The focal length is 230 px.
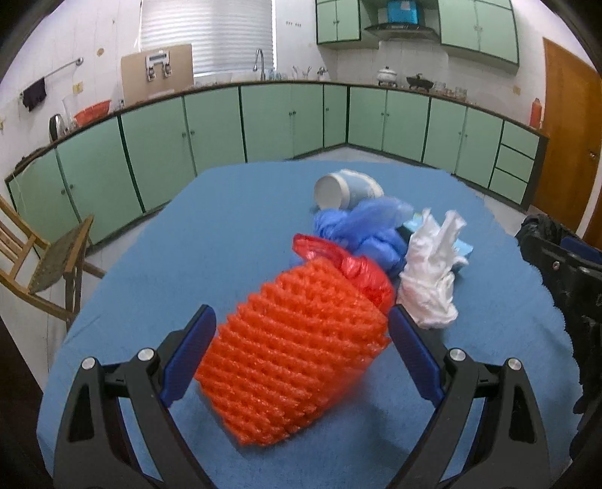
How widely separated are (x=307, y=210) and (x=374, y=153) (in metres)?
2.41

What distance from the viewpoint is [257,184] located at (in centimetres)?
39.0

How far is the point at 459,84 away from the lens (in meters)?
1.60

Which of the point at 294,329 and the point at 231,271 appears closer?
the point at 294,329

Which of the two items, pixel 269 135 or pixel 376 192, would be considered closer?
pixel 376 192

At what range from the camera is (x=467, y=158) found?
5.344ft

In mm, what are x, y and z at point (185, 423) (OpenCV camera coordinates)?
(-79, 118, 104)

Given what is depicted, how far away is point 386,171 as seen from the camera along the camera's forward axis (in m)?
0.43

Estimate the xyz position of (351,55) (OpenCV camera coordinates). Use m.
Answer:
(0.654, -2.565, 2.264)

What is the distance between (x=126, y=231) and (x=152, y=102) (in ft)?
2.86

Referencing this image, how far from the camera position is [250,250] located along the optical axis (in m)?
0.25

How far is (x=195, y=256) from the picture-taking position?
0.789ft

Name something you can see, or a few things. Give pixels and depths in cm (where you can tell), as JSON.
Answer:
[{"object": "tipped paper cup", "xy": [346, 190], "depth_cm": 26.9}, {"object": "wooden chair", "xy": [49, 259]}, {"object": "orange foam net", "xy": [293, 357]}, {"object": "blue bag", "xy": [368, 229], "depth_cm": 20.3}, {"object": "blue mat", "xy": [210, 240], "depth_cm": 26.3}, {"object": "crumpled white bag", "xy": [432, 282], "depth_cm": 15.1}]

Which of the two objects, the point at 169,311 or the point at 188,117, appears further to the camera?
the point at 188,117

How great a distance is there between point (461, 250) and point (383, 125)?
240.1cm

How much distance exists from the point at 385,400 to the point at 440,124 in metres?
2.32

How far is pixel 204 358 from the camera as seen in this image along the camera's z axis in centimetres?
11.1

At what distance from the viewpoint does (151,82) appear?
1023 millimetres
